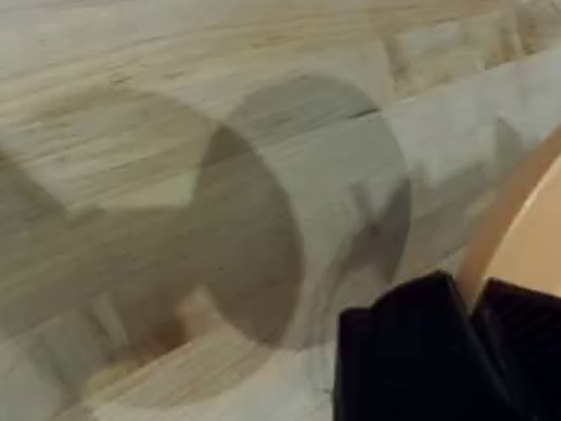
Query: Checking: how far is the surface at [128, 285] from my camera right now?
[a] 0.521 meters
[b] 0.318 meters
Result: b
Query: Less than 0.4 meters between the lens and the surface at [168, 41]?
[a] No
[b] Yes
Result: b
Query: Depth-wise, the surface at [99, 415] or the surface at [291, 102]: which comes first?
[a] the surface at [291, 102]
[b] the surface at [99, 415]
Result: b
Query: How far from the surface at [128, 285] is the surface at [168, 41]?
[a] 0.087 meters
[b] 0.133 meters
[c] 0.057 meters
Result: b
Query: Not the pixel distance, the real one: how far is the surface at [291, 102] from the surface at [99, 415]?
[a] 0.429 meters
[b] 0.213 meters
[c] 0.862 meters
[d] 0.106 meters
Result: b
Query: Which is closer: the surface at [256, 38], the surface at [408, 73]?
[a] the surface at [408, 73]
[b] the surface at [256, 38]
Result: b
